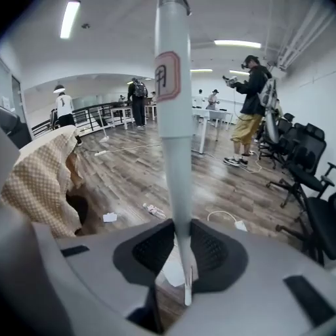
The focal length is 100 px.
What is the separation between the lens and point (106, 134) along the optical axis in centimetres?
298.0

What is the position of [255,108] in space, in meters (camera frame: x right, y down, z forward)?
(1.113, -0.813, 0.869)

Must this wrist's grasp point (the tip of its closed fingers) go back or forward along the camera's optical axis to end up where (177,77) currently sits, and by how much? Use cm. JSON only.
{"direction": "back", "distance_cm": 4.7}

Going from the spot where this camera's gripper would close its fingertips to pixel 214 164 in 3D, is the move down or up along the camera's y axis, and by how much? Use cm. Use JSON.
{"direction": "up", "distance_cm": 11.3}

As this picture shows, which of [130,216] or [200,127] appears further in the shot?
[200,127]

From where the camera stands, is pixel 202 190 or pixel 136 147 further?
pixel 136 147

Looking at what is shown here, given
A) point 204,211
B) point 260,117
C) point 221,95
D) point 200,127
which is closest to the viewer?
point 204,211

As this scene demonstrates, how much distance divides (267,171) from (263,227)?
1236 millimetres

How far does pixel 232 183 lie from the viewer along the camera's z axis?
1.059m

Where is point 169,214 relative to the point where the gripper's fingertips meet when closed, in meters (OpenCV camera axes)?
(-0.003, 0.349, 0.712)

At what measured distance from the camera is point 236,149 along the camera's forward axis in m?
1.286

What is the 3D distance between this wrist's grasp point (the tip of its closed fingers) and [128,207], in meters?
0.927

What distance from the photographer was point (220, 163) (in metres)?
1.441

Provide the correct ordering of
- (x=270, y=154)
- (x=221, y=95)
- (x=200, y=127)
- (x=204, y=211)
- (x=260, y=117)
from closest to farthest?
1. (x=204, y=211)
2. (x=260, y=117)
3. (x=270, y=154)
4. (x=200, y=127)
5. (x=221, y=95)

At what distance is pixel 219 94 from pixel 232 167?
210.91 inches

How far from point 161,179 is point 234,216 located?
88.3 cm

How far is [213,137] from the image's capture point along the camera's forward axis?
2582mm

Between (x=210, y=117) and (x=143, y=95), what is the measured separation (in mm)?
2501

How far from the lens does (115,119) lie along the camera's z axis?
3955 mm

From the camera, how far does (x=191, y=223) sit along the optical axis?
97mm

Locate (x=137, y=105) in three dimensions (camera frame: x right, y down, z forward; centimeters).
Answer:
(-103.1, -204.4, 294.1)

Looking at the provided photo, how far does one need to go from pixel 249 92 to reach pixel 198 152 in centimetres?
126.8

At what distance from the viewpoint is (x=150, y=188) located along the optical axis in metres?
1.080

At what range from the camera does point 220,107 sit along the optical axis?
4.661m

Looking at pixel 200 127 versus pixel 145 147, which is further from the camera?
pixel 200 127

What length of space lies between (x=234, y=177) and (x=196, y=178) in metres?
0.541

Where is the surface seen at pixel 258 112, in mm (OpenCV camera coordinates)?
(1153, -763, 869)
